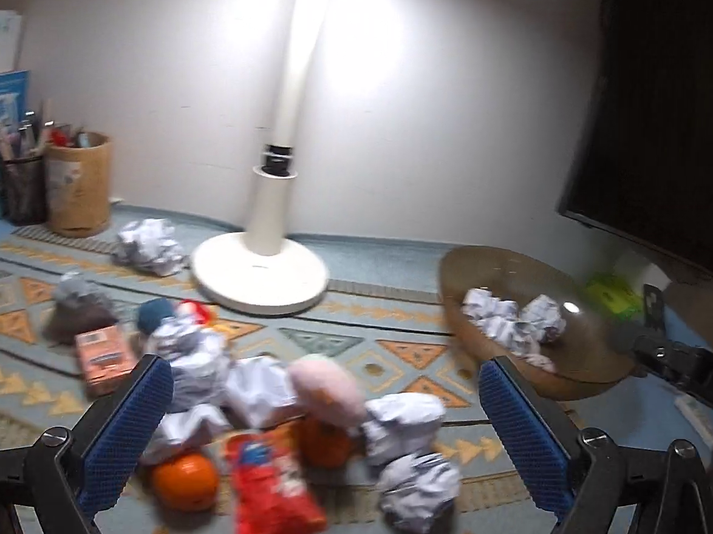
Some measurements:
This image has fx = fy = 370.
Q1. How must the red plush snack bag located at <277, 513> translate in the camera frame (left/right, up/down, forward/back) to arrive where the white lamp located at <257, 271> is? (Unit: cm)
A1. 4.7 centimetres to the left / 12.5 centimetres up / 24.2 centimetres forward.

Q2. Is a finger opening of 4.6 centimetres too small for the pink plush located at <328, 392>? Reply YES or NO.
A2. NO.

Q3. Does the white lamp located at <257, 271> lie farther from the camera than the pink plush located at <328, 392>, or closer to it?
A3. Farther.

Q4. If the white lamp located at <257, 271> were slid to the pink plush located at <328, 392>, which way would it move in the image, down or up?
A4. Down.

